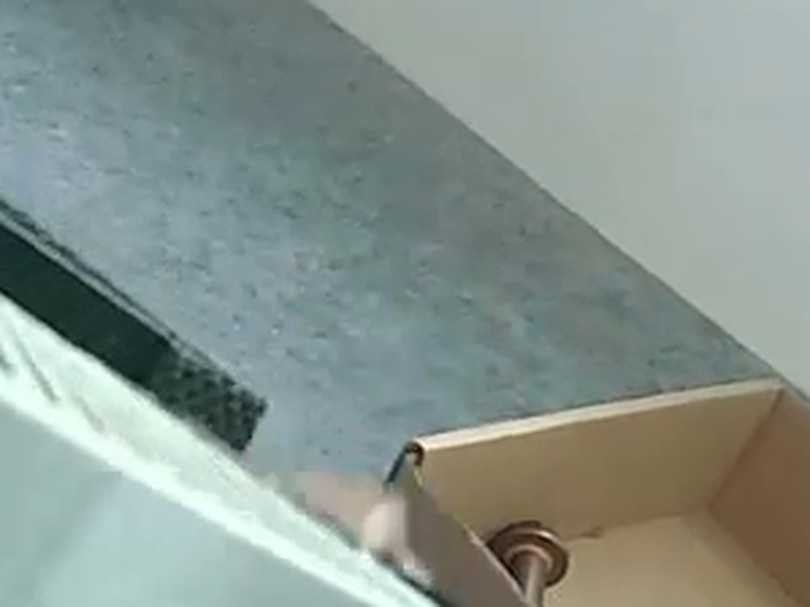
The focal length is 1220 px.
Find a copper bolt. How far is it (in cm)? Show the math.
Position in the image: (521, 546)
Opposite edges: (513, 527), (554, 584)
Size in the image = √((554 - 513)² + (584 - 527)²) = 70 px
Real size ≈ 1.9 cm
Distance = focal length · real size / size in the image = 1220 · 1.9 / 70 = 33.1 cm
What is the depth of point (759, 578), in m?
0.37
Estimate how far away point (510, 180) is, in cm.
54.9
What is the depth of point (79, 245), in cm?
38.4
